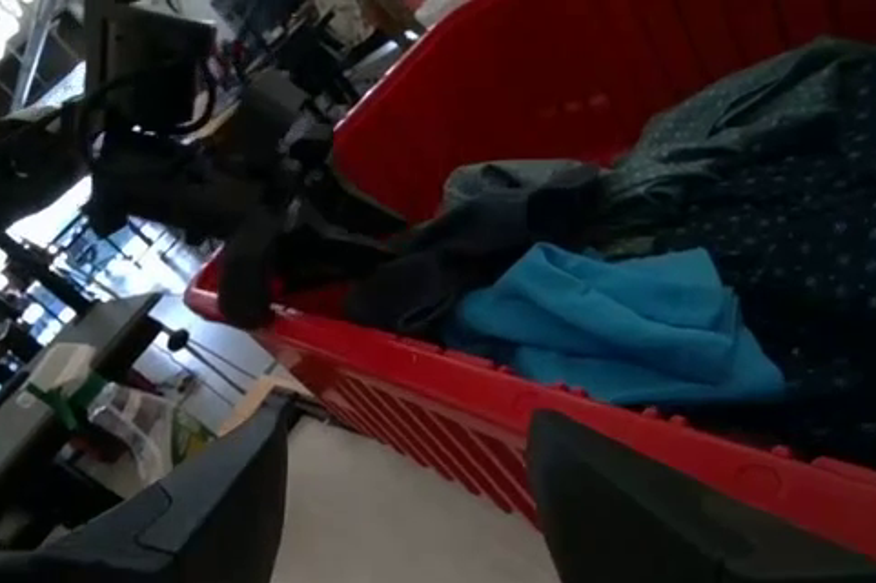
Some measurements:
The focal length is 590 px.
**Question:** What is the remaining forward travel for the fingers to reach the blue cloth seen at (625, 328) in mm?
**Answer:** About 163mm.

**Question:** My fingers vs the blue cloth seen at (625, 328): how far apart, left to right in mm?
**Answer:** Right: 117mm.

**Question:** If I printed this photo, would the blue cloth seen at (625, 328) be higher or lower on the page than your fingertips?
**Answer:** Higher.

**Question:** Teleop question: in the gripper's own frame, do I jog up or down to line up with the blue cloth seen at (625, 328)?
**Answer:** Down.

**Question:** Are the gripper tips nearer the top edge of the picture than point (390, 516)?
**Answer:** Yes.

